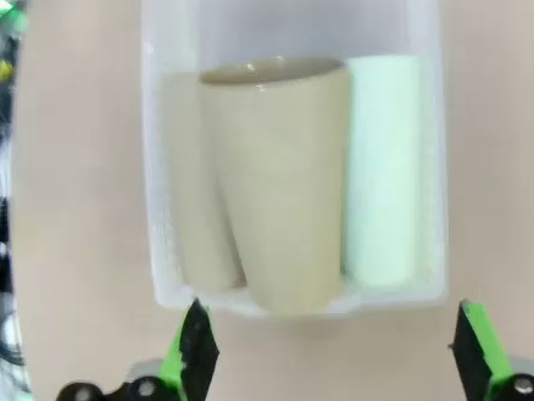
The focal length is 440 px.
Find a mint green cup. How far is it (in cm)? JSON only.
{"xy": [380, 185], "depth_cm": 28.3}
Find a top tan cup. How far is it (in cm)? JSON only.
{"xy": [282, 180], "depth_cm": 24.2}
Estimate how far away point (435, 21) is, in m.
0.367
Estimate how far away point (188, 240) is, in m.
0.312
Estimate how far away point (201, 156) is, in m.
0.287
